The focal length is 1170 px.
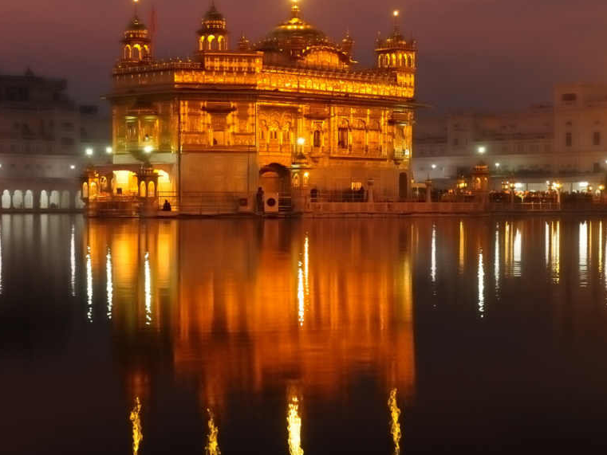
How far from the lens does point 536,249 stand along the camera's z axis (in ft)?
81.0

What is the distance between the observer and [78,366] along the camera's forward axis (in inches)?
337

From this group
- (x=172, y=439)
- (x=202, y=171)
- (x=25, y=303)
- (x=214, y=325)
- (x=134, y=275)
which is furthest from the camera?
(x=202, y=171)

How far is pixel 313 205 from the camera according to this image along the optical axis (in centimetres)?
5151

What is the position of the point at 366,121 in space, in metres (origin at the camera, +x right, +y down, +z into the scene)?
(3.27, -5.51, 61.11)

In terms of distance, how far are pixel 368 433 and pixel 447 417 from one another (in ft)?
2.07

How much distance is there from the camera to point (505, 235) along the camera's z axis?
105 ft

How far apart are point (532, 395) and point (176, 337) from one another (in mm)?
3499

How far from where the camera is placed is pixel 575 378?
822 centimetres

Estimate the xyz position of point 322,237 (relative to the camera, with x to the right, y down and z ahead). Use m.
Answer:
(0.49, 0.24, 29.84)

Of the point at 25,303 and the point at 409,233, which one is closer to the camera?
the point at 25,303

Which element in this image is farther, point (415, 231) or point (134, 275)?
point (415, 231)

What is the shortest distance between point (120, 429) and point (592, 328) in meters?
5.62

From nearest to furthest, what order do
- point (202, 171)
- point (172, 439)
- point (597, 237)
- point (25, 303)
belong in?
point (172, 439) → point (25, 303) → point (597, 237) → point (202, 171)

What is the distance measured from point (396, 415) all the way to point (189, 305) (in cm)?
568

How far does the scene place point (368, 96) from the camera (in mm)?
60831

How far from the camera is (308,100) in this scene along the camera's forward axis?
57.9 m

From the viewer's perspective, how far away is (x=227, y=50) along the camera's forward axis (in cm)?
5520

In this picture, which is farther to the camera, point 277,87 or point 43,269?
point 277,87

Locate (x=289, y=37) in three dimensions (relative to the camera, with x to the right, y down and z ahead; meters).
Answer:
(-0.76, -10.10, 62.17)

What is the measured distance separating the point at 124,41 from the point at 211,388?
52.3 meters

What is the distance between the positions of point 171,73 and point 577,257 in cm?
3520

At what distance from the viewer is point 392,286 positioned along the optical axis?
49.1ft
